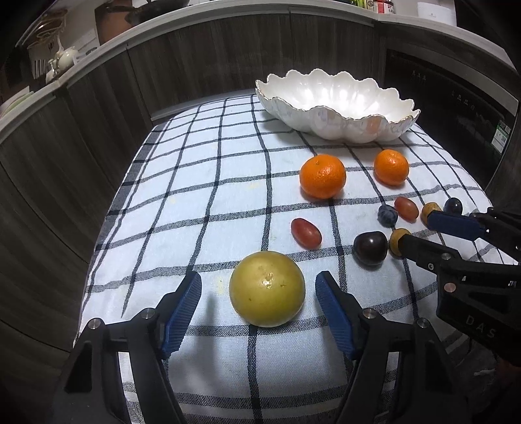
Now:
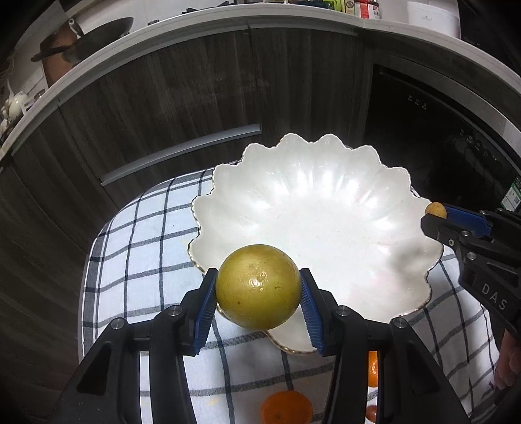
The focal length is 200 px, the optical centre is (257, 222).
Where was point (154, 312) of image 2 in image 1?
[211, 141]
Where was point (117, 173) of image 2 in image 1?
[168, 112]
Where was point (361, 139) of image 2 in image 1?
hidden
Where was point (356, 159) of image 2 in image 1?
[362, 85]
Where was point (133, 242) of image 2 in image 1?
[195, 120]
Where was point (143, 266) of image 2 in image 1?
[204, 126]
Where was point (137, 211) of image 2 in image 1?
[199, 110]
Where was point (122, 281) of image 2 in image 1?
[183, 134]
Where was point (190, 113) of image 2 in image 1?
[240, 70]
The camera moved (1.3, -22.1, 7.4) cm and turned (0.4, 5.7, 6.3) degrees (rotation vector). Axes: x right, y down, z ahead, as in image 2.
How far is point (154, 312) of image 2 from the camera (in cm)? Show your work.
In image 1: (211, 141)
Lens distortion: too large to triangulate
Estimated depth ≈ 20.2 cm
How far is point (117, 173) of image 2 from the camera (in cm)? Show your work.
In image 1: (168, 112)
Lens distortion: too large to triangulate
Estimated depth ≈ 54.0 cm
